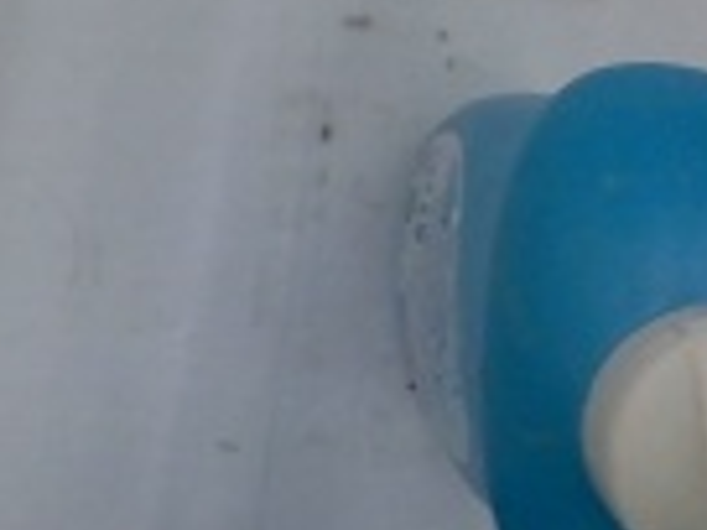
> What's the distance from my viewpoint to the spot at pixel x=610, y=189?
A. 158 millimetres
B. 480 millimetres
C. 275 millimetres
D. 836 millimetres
A.
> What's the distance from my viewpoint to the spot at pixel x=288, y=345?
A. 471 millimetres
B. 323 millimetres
B.
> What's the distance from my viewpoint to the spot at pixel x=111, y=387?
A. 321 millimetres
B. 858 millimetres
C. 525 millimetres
A.
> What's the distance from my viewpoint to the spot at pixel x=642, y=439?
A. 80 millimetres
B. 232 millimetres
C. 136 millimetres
C.
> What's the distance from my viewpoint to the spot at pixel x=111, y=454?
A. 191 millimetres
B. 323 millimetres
B.
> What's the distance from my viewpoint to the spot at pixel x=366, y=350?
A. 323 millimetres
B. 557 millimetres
A.
